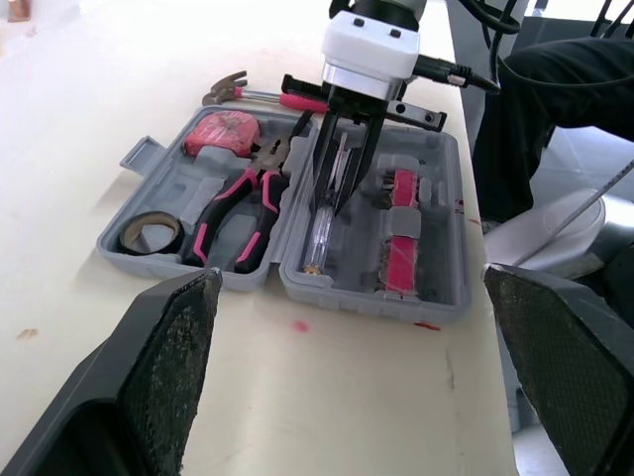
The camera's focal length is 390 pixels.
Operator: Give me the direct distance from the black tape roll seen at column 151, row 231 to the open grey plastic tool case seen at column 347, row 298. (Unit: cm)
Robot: 14.3 cm.
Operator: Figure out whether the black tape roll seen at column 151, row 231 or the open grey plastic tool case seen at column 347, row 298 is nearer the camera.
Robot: The open grey plastic tool case.
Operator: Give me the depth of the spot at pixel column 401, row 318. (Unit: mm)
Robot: 233 mm.
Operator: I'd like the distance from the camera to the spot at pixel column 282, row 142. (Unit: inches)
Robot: 13.3 in.
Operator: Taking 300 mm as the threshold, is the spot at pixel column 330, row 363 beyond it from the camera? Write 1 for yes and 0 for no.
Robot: 0
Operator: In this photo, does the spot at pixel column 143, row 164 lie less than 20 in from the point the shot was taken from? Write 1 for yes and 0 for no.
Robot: 1
